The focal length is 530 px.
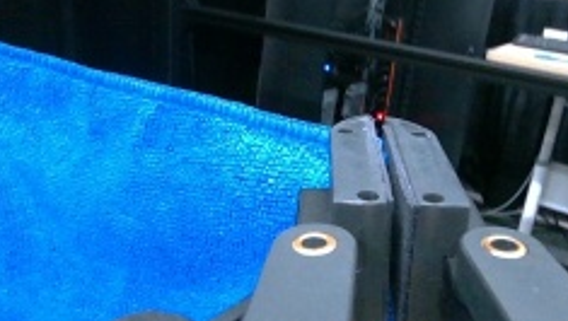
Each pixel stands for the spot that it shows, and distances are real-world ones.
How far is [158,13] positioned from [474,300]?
158.4cm

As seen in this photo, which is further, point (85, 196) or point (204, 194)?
point (85, 196)

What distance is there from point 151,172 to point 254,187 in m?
0.040

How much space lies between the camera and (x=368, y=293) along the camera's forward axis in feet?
0.267

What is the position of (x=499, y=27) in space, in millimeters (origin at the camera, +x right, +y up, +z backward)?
(809, 499, -1884)

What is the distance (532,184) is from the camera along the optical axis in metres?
1.535

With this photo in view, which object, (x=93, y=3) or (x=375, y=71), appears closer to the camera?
(x=93, y=3)

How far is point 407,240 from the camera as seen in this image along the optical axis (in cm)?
7.9

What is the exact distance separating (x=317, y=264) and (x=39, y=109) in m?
0.158

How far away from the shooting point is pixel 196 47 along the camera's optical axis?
1630 millimetres

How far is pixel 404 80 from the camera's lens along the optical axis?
2066mm

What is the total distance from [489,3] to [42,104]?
4.707ft

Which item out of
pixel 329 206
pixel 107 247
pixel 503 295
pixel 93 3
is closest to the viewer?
pixel 503 295

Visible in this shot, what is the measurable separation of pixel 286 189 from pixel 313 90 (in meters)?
1.540

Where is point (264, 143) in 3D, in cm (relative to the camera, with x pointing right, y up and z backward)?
(-0.5, 0.5, -15.1)

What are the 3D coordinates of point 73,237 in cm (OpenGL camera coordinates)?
(-7.1, -2.6, -18.8)

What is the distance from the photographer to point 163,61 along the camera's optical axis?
1.578 metres

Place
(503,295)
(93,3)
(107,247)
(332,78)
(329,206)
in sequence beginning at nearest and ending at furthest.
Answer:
(503,295) < (329,206) < (107,247) < (93,3) < (332,78)

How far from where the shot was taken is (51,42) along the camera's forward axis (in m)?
1.364

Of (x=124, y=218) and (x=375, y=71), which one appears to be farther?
(x=375, y=71)

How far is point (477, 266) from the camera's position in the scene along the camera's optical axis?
65 millimetres

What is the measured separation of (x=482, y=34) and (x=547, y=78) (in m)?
0.508

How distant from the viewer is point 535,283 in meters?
0.061
